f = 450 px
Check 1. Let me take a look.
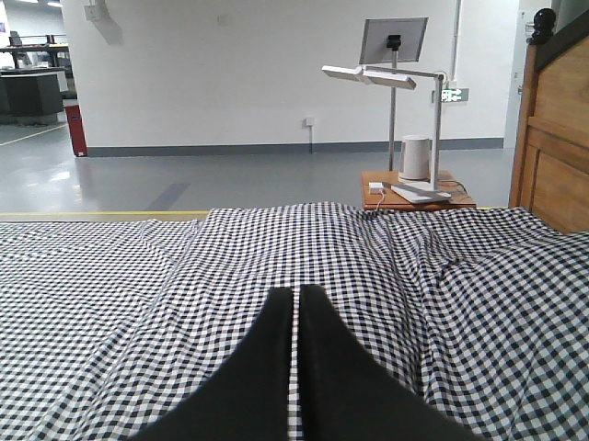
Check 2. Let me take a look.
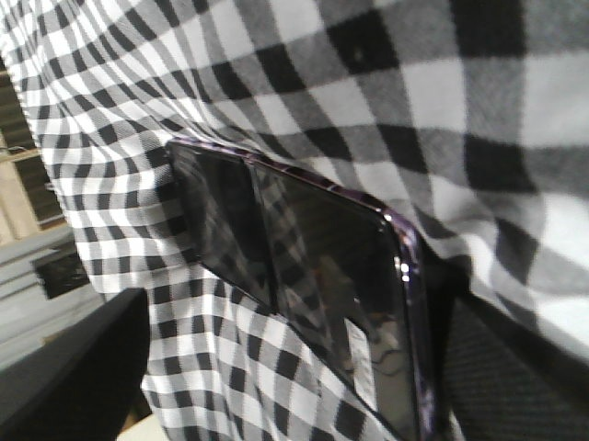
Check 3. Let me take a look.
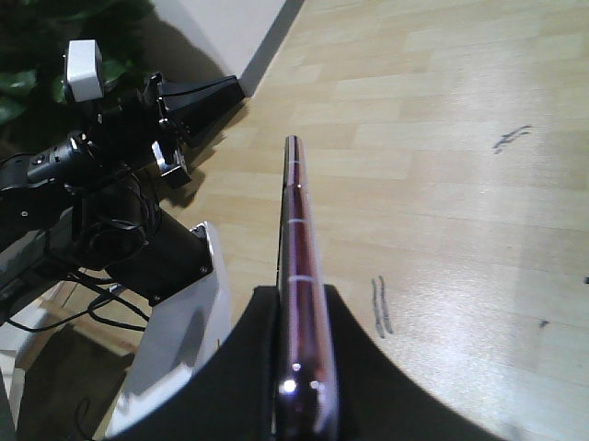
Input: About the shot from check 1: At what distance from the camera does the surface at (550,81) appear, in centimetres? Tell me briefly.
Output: Somewhere near 127.8 cm.
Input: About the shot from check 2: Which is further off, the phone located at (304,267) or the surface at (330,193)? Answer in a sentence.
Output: That would be the phone located at (304,267).
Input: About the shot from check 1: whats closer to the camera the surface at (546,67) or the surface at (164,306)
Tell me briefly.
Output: The surface at (164,306).
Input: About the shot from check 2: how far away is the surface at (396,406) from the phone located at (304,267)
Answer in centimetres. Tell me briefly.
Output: About 5.2 cm.
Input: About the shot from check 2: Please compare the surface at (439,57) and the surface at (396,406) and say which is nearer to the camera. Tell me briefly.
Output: Should be the surface at (439,57).
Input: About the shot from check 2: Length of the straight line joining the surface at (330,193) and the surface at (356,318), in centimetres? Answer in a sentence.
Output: That's roughly 4.1 cm.
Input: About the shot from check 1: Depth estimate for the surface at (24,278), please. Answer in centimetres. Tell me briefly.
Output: 122.0 cm.
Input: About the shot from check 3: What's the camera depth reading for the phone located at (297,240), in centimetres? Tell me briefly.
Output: Maybe 11.4 cm.
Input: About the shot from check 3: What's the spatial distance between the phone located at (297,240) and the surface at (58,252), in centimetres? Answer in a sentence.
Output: They're about 40.4 cm apart.
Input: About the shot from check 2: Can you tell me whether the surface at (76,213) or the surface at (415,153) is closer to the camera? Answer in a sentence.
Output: It looks like the surface at (415,153) is nearer.
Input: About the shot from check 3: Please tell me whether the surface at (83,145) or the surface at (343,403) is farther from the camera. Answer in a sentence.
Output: The surface at (83,145) is farther.
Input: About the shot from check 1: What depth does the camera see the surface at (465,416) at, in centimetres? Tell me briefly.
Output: About 68.5 cm.
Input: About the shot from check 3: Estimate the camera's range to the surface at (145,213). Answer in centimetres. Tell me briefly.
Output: About 45.8 cm from the camera.
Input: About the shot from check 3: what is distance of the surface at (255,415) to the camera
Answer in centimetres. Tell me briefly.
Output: About 4.4 cm from the camera.
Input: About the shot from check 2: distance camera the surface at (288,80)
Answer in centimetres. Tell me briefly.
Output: Close to 9.5 cm.
